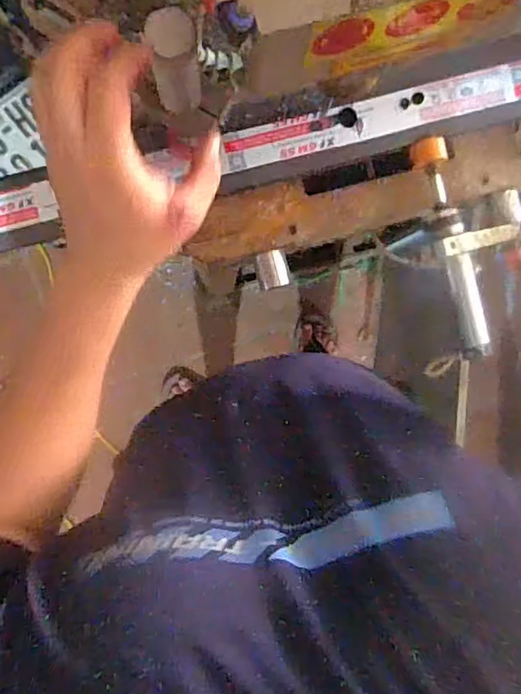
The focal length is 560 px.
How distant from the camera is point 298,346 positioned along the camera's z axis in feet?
5.04

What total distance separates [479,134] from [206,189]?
44.7cm

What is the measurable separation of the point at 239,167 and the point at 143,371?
272mm

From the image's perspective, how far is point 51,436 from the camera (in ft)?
1.45

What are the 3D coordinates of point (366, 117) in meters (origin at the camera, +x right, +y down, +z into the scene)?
(0.123, -0.265, 0.643)

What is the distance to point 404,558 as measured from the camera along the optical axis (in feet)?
0.85

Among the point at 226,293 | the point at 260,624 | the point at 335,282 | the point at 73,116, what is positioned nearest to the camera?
the point at 260,624

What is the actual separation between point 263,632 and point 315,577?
37 mm

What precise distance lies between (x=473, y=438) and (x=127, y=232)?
0.69 m

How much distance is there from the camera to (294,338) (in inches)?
60.33

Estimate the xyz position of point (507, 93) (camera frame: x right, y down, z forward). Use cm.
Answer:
(28.7, -29.5, 64.5)

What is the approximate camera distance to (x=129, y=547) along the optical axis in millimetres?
282

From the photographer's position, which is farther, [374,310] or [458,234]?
[374,310]

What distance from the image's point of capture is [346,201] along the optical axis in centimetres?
71.0

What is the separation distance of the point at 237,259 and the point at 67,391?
0.33 meters

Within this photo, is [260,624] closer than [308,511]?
Yes

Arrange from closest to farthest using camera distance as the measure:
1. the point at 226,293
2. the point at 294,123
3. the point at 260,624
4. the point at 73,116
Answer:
the point at 260,624, the point at 73,116, the point at 294,123, the point at 226,293

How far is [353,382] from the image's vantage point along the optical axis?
1.516 feet

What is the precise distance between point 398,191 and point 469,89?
137 mm

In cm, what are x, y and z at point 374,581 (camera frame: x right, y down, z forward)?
(5.2, 10.7, 25.3)

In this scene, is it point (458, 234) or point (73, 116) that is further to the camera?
point (458, 234)

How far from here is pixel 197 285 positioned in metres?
0.69

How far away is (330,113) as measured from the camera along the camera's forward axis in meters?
0.64
